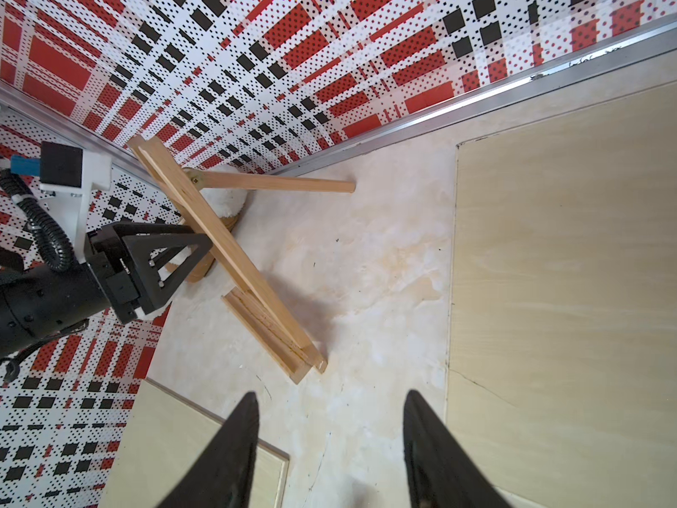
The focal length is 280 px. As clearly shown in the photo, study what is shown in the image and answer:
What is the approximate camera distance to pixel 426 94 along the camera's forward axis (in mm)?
409

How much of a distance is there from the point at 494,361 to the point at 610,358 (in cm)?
7.2

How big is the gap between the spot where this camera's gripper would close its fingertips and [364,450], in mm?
227

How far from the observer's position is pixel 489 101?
1.139ft

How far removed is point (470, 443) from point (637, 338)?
0.442 ft

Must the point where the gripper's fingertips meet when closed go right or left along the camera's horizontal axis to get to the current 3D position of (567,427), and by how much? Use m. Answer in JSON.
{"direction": "right", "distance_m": 0.162}

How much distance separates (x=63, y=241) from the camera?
0.216 meters

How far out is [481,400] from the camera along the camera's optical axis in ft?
0.790

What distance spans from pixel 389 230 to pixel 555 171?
0.543 ft

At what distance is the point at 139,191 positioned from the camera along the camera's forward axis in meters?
0.676

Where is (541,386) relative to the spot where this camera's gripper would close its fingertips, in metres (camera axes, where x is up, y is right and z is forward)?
(-0.043, 0.156, 0.126)

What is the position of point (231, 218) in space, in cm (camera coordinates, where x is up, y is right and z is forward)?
(6.7, -21.4, 55.8)

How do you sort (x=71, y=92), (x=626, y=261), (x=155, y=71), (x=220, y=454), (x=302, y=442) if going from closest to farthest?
1. (x=220, y=454)
2. (x=626, y=261)
3. (x=302, y=442)
4. (x=155, y=71)
5. (x=71, y=92)

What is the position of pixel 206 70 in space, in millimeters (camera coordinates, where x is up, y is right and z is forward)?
(260, -201, 419)

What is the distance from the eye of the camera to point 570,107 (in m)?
0.281

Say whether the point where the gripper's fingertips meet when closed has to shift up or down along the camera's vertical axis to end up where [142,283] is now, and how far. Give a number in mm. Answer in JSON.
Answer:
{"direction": "up", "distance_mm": 24}

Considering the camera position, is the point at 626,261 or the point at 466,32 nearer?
the point at 626,261

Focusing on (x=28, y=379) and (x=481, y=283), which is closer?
(x=481, y=283)

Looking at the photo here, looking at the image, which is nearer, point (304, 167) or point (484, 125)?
point (484, 125)

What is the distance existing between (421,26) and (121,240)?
384 mm

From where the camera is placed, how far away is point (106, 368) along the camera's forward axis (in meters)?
0.602

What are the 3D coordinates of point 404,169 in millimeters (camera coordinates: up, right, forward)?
(103, 86, 374)

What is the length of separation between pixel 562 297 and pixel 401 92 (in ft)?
1.059

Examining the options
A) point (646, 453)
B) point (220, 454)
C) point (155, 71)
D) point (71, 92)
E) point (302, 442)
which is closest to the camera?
point (220, 454)

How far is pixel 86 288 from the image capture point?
23.7 centimetres

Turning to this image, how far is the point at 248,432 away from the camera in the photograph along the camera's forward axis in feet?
0.275

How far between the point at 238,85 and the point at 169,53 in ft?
0.329
